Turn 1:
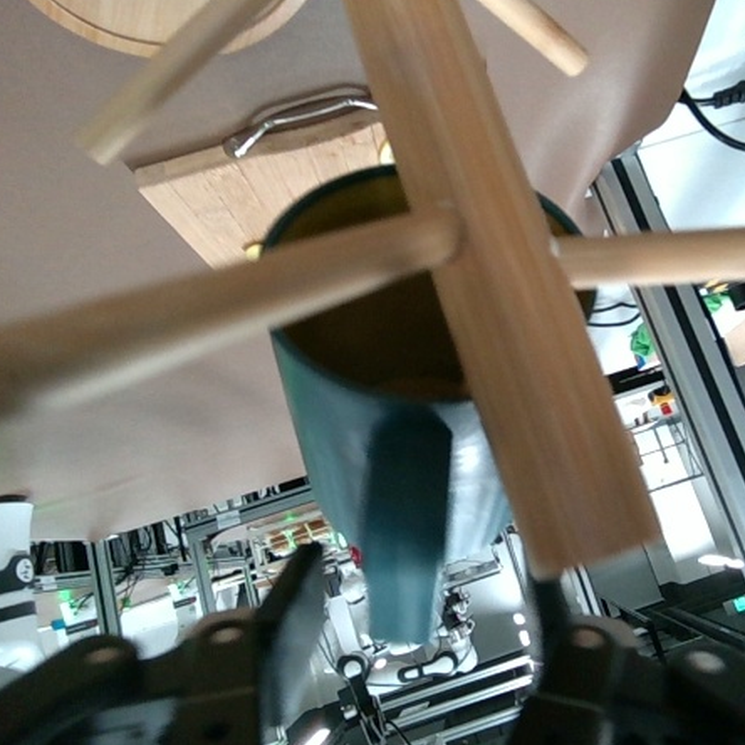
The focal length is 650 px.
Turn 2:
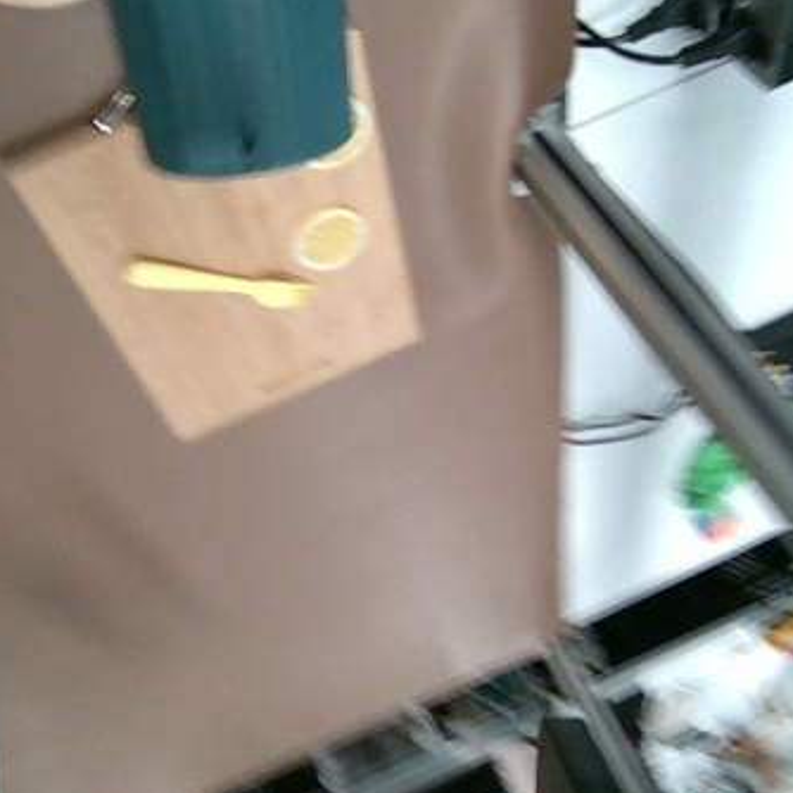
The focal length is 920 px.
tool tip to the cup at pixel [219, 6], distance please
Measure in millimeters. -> About 207 millimeters.
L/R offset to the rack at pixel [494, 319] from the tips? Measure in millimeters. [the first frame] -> 15 millimeters right.
